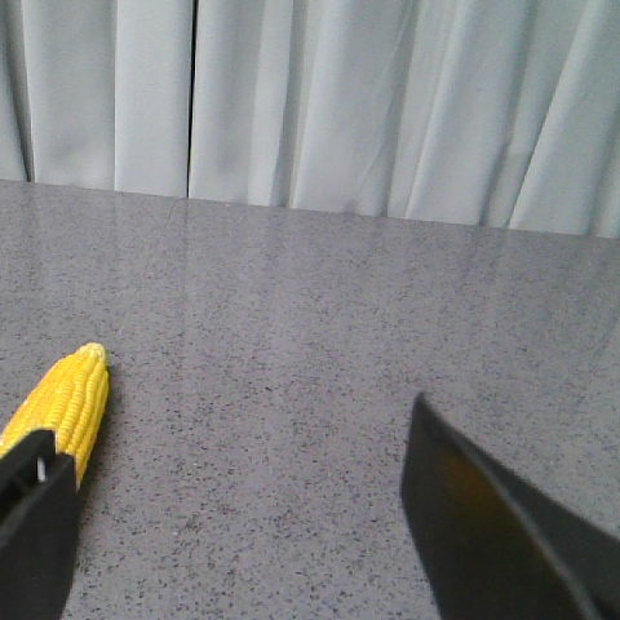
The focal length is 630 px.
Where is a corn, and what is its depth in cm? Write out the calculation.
Pixel: (54, 411)
Edges: (24, 401), (95, 446)
Apparent span = sqrt((95 - 24)^2 + (446 - 401)^2) = 84 px
Real span ≈ 5.0 cm
Depth = focal length * real span / apparent span = 630 * 5.0 / 84 = 37.5 cm
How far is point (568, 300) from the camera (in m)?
0.63
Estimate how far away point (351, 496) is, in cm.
38.8
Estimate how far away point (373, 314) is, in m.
0.58
